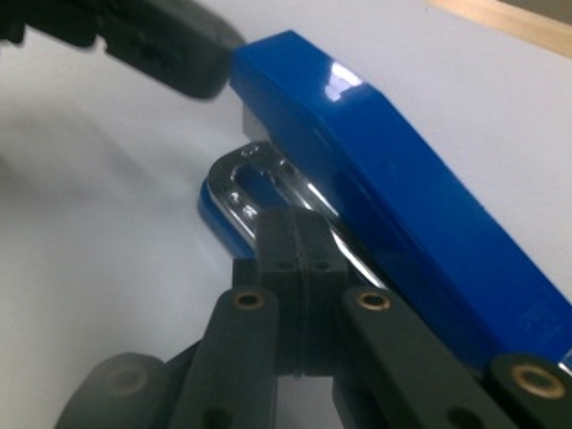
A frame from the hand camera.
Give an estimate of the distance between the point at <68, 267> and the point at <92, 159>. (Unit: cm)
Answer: Approx. 5.4 centimeters.
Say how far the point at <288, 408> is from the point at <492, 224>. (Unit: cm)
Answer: Approx. 6.9 centimeters.
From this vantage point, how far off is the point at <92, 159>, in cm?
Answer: Approx. 16.0 centimeters.
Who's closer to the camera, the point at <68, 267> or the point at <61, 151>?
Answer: The point at <68, 267>.
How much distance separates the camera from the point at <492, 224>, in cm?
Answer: Approx. 9.2 centimeters.
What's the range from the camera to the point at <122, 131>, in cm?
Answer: Approx. 17.3 centimeters.
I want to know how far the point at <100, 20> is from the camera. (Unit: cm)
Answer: Approx. 10.2 centimeters.
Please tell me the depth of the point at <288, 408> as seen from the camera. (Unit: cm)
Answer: Approx. 10.5 centimeters.
